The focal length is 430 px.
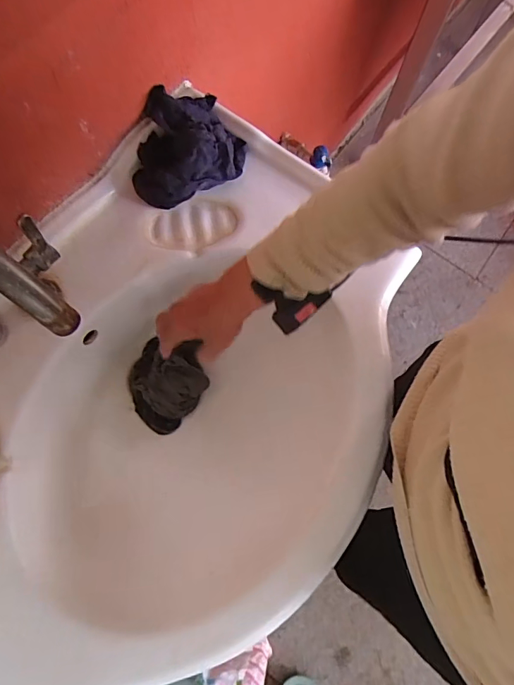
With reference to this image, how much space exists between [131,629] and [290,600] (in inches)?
6.13

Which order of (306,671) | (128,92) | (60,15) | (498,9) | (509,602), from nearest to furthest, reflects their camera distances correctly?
(509,602)
(60,15)
(128,92)
(306,671)
(498,9)

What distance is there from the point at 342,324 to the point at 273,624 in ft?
1.053

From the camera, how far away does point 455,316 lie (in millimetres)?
1300

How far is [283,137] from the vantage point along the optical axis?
934 mm

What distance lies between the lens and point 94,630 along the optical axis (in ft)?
1.440

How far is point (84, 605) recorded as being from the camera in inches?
17.62

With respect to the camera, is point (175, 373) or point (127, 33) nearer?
point (127, 33)

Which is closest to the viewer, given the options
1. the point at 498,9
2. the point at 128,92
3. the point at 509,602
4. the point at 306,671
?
the point at 509,602

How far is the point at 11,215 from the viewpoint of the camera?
0.477 meters

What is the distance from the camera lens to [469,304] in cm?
134.9

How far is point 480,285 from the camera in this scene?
1.328 m

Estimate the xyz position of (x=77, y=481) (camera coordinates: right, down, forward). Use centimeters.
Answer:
(-20.0, 15.3, 50.0)

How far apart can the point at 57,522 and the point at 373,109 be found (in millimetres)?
1449

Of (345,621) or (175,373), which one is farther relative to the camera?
(345,621)

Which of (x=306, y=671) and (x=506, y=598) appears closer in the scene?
(x=506, y=598)

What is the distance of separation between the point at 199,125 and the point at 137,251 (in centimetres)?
17.6

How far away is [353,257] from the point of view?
39.0 cm

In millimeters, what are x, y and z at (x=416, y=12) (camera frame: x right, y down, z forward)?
(415, -862, 1045)

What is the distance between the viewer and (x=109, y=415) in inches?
23.73

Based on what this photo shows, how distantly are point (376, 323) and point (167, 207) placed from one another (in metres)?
0.311

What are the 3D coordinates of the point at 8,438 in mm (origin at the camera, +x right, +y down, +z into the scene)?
(-276, 105, 497)

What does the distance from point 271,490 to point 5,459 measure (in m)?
0.292
